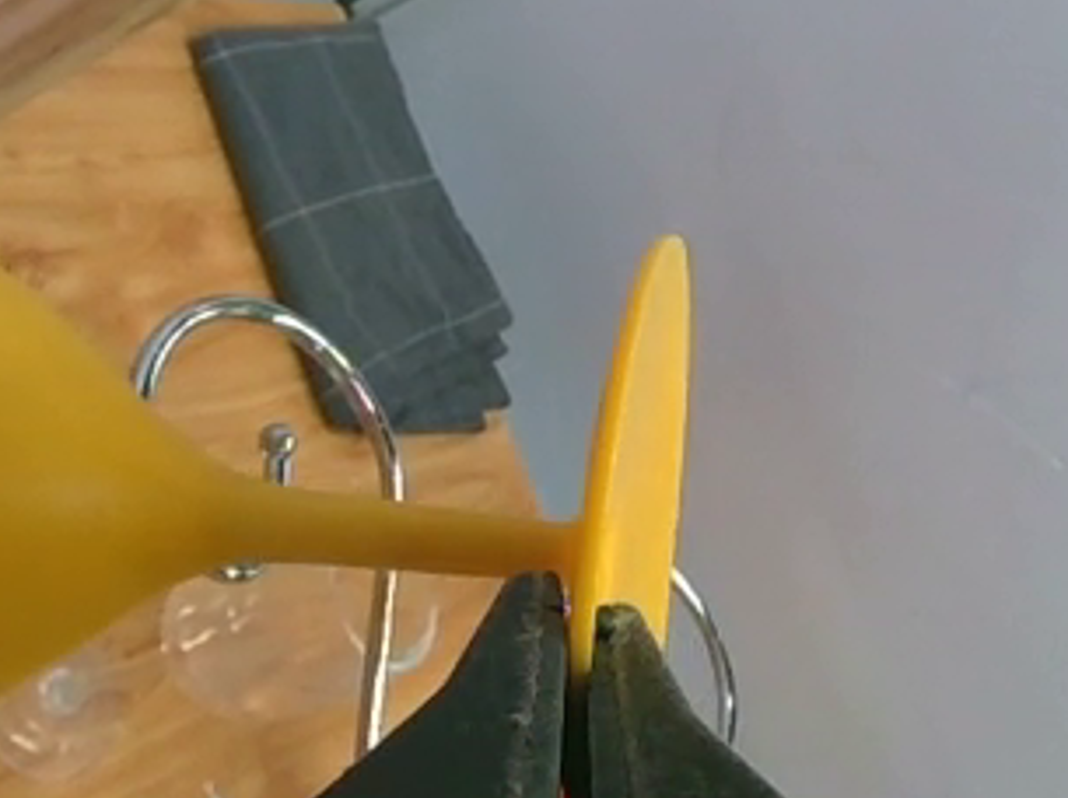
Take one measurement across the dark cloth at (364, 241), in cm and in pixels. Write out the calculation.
Real span ≈ 26.5 cm
Endpoints: (266, 29), (452, 429)
Span in the image = √((452 - 266)² + (429 - 29)²) = 441 px
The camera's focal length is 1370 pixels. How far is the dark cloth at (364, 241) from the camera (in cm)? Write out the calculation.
Depth = focal length × real span / span in the image = 1370 × 26.5 / 441 = 82.3 cm
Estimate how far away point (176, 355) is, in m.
0.686
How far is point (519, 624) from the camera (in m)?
0.128
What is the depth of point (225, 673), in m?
0.647
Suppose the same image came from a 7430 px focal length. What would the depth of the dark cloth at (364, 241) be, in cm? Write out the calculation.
Depth = focal length × real span / span in the image = 7430 × 26.5 / 441 = 446.5 cm
